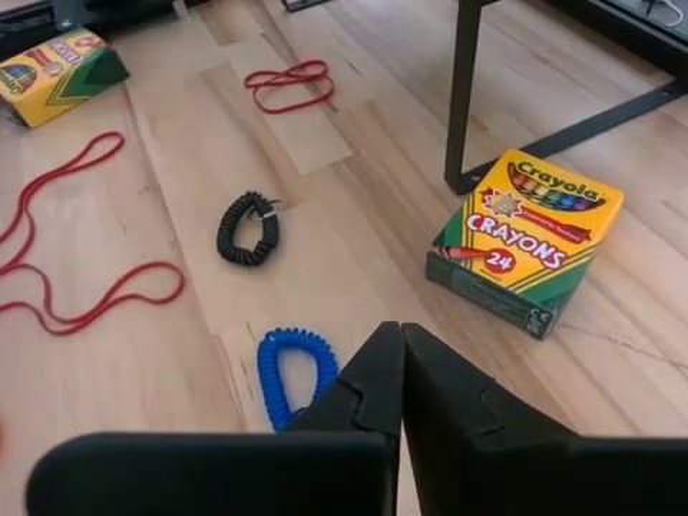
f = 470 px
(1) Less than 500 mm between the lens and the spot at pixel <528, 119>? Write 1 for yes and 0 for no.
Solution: 1
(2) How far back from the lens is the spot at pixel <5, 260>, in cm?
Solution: Its depth is about 31.4 cm.
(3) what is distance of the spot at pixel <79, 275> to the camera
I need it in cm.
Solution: Approximately 29.8 cm.
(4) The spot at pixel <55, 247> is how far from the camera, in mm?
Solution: It's roughly 316 mm from the lens.
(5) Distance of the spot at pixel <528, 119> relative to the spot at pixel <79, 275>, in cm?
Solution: It's about 32.6 cm.
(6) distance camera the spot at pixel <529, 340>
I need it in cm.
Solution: Somewhere near 23.6 cm.
